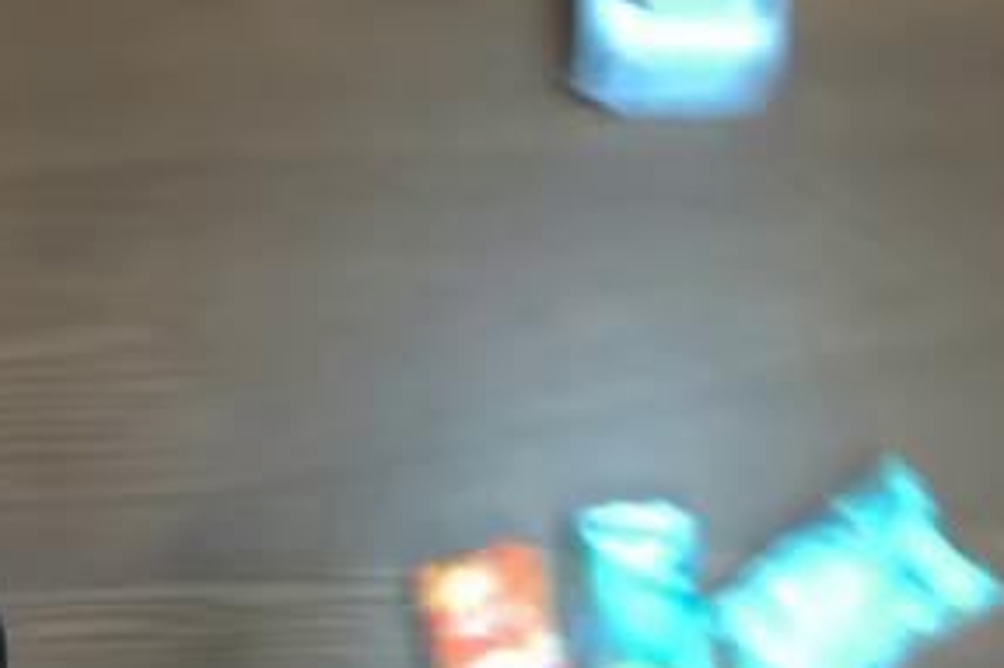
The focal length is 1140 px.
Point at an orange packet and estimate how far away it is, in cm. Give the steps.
Location: (484, 592)
Opposite edges: (433, 653), (552, 627)
Size in the image = √((552 − 433)² + (653 − 627)²) = 122 px
True size ≈ 5.4 cm
Distance from the camera = focal length × true size ÷ size in the image = 1140 × 5.4 ÷ 122 = 50.5 cm
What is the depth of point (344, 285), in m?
0.57
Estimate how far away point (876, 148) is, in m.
0.63
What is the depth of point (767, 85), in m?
0.64
